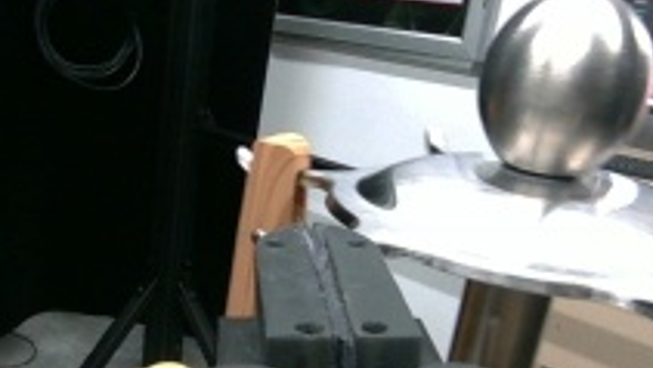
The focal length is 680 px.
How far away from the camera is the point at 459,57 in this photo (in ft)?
4.892

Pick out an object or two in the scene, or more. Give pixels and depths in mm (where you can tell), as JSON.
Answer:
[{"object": "disc", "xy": [543, 218], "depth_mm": 125}, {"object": "whisk handle", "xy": [264, 218]}]

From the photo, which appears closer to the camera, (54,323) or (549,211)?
(549,211)

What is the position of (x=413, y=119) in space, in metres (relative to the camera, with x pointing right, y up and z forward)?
(0.192, 0.145, 1.585)

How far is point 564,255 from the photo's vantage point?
0.115m

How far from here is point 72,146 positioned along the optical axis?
1.608 metres

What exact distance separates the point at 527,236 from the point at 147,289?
5.438 ft

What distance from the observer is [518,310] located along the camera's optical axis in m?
0.147

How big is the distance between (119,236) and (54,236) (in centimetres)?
17.3

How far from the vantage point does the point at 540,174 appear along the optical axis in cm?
13.8

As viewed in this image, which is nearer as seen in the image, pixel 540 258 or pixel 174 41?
pixel 540 258

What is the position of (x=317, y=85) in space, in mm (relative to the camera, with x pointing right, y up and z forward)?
(-29, 247, 1735)

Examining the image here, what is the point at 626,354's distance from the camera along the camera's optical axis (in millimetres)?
1418

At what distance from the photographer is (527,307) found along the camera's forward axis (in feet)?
0.480

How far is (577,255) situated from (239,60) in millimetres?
1503

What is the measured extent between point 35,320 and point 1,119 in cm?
69.0

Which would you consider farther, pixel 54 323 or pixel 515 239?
pixel 54 323

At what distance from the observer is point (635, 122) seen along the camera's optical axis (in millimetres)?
134
